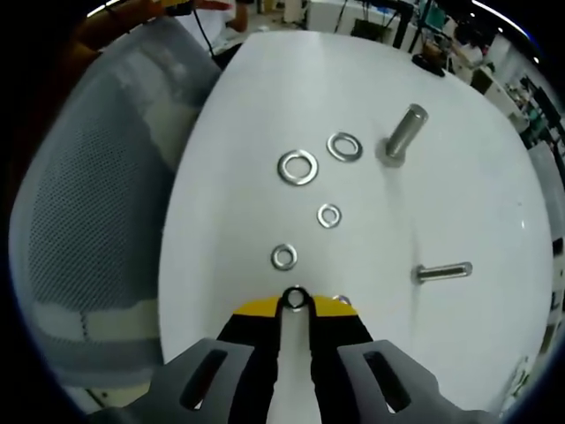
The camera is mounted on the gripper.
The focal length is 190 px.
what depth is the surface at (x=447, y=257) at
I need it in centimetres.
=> Roughly 13.1 cm.
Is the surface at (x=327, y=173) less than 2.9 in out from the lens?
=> no
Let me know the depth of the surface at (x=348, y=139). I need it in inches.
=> 6.7 in from the camera.
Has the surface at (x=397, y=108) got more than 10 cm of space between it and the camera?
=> yes
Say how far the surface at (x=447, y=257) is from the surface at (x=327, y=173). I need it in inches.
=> Roughly 5.7 in.
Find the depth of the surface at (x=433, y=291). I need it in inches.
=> The surface at (x=433, y=291) sits about 4.8 in away.
